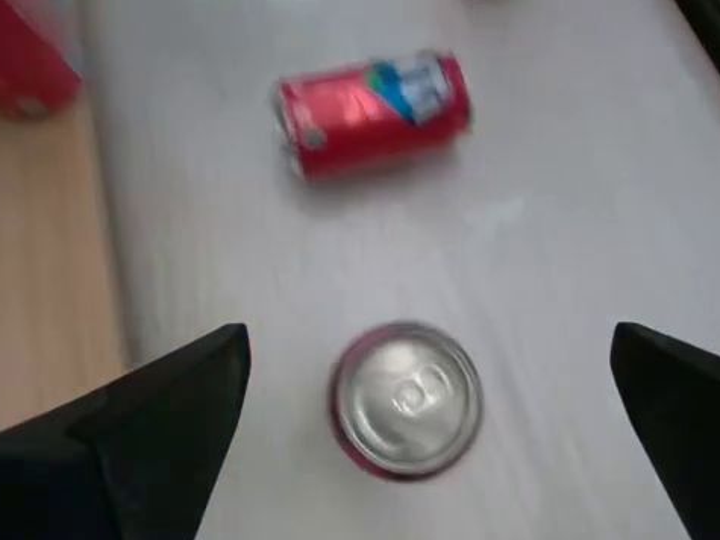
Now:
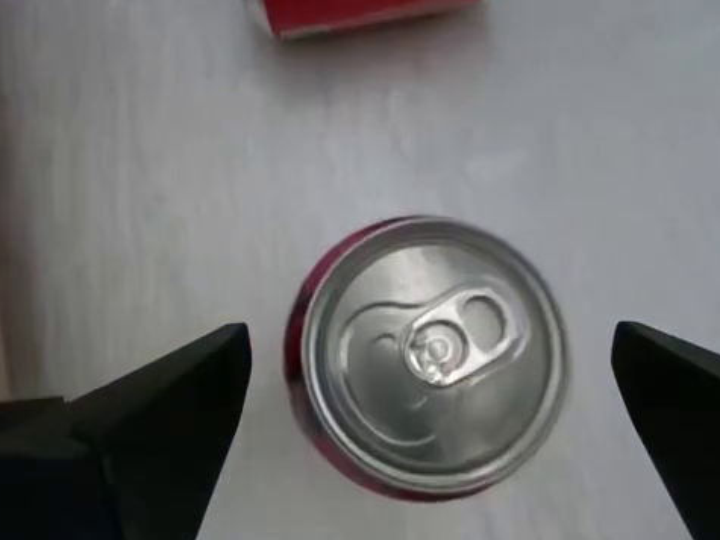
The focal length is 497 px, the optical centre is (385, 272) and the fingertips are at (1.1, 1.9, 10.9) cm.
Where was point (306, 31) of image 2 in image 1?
[327, 178]
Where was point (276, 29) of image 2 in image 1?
[308, 178]
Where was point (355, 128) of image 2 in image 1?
[365, 229]
